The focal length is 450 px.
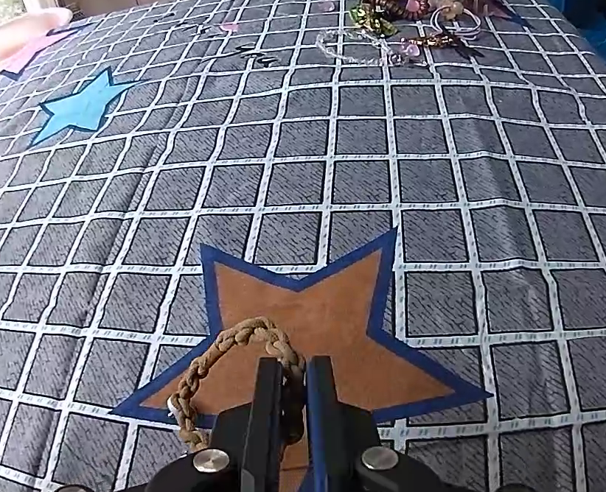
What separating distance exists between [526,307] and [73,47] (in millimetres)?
607

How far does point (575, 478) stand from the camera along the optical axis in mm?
144

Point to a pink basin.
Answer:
(7, 51)

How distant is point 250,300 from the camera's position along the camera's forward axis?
0.223 m

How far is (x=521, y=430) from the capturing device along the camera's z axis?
0.162 metres

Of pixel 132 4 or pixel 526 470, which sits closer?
pixel 526 470

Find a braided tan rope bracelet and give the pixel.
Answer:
(228, 345)

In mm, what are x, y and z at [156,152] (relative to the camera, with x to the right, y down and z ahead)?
(-106, -68, 314)

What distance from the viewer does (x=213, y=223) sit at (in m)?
0.260

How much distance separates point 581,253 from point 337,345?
14.3 centimetres

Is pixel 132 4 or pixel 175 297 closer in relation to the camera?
pixel 175 297

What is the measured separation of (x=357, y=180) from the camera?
0.878ft

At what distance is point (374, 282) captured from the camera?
0.220m

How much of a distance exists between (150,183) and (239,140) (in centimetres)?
6.8

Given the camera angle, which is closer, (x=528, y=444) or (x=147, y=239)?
(x=528, y=444)

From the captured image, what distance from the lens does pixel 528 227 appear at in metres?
0.230

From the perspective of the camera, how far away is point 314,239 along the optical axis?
243mm

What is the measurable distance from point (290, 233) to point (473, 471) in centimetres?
15.3

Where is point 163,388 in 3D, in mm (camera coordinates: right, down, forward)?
(-65, 66, 197)

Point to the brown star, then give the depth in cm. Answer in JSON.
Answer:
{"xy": [324, 308], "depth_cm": 21.4}
